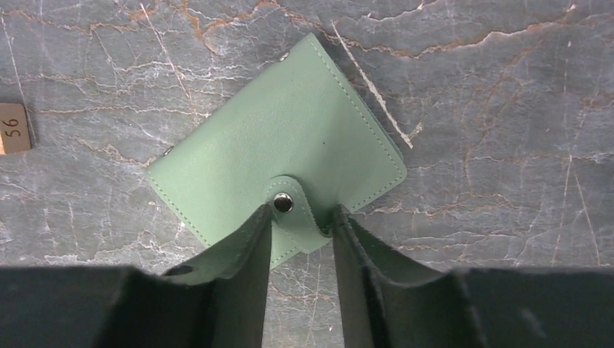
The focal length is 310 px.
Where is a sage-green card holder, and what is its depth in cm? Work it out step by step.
Position in the image: (292, 141)
Edge pixels: (198, 236), (362, 101)
Apparent size = √((362 - 198)² + (236 - 101)²) = 212 px
True size ≈ 10.4 cm
Depth = focal length × true size / apparent size = 310 × 10.4 / 212 = 15.2 cm
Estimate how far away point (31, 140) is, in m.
0.164
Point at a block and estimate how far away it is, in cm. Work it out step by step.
Position in the image: (14, 121)
Edge pixels: (15, 104), (15, 152)
Apparent size = 152 - 104 = 48 px
True size ≈ 2.4 cm
Depth = focal length × true size / apparent size = 310 × 2.4 / 48 = 15.5 cm
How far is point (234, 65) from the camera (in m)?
0.148
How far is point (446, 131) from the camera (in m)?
0.148
